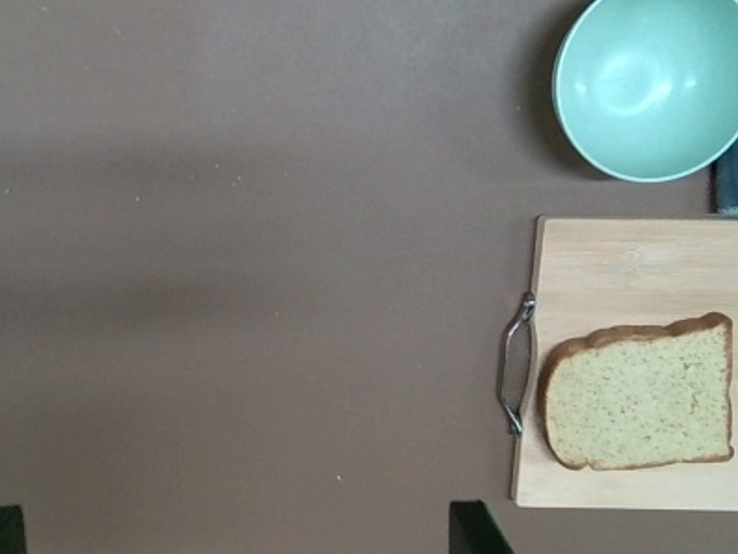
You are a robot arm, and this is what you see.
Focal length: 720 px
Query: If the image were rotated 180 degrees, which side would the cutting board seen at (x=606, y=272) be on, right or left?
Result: Left.
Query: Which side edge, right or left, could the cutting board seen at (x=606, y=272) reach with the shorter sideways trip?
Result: Right.
